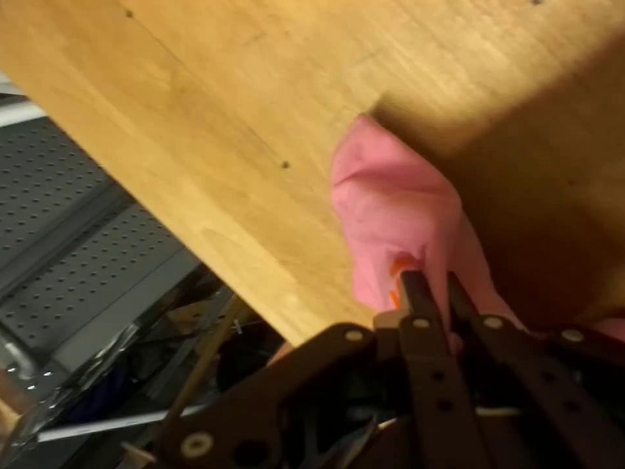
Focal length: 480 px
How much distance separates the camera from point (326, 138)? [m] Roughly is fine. 0.28 m
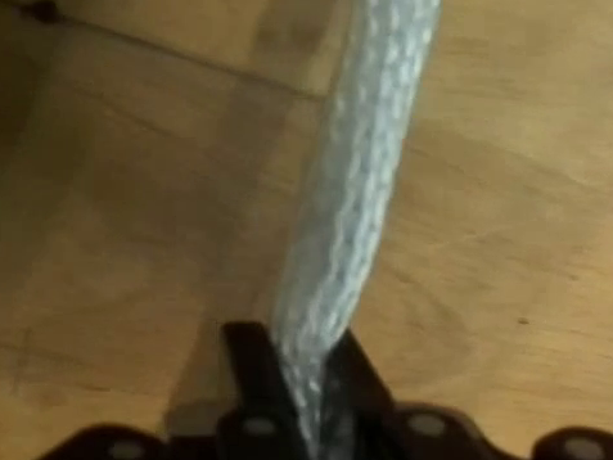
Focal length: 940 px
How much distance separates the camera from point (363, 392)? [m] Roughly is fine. 0.15 m
